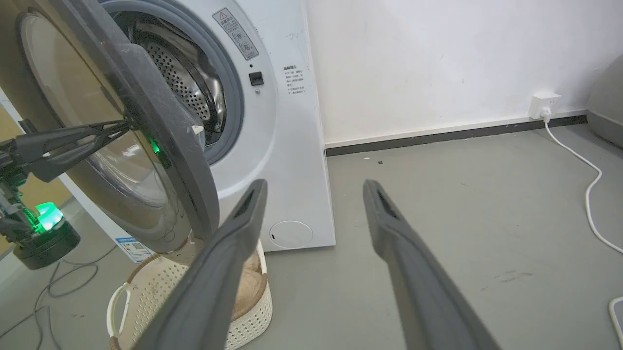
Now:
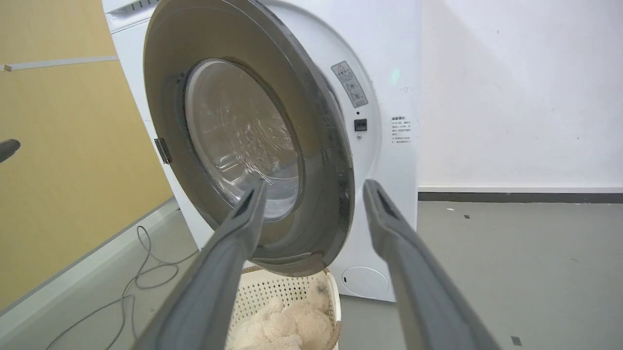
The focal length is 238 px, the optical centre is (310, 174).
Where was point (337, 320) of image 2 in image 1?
[263, 273]
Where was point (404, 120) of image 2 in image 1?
[295, 69]
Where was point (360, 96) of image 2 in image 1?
[250, 47]
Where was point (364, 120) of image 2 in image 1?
[259, 73]
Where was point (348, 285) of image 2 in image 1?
[276, 241]
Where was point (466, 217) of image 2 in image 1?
[380, 163]
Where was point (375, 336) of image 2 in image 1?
[307, 279]
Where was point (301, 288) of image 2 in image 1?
hidden
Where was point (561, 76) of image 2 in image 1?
[446, 26]
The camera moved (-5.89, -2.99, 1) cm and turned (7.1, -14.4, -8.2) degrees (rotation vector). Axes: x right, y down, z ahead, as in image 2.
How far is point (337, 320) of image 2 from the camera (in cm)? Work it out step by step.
In image 1: (263, 273)
Lens distortion: small
Without the rotation = (263, 273) rotated by (-7.1, 14.4, 8.2) degrees = (306, 303)
Disparity in x = 306 - 337 = -31 px
Pixels from centre = 306 - 310 = -4 px
Depth = (focal length · move right - pixels from centre · move ahead) / disparity = (238 · (-5.89) - (-4) · 1) / (-31) = (-1401.82 - (-4)) / (-31) = -1397.82 / (-31) = 45.1 cm
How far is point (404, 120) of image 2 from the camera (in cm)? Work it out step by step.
In image 1: (295, 69)
Lens distortion: small
Without the rotation = (295, 69) rotated by (-7.1, 14.4, 8.2) degrees = (367, 104)
Disparity in x = 367 - 404 = -37 px
Pixels from centre = 367 - 310 = 57 px
Depth = (focal length · move right - pixels from centre · move ahead) / disparity = (238 · (-5.89) - 57 · 1) / (-37) = (-1401.82 - 57) / (-37) = -1458.82 / (-37) = 39.4 cm
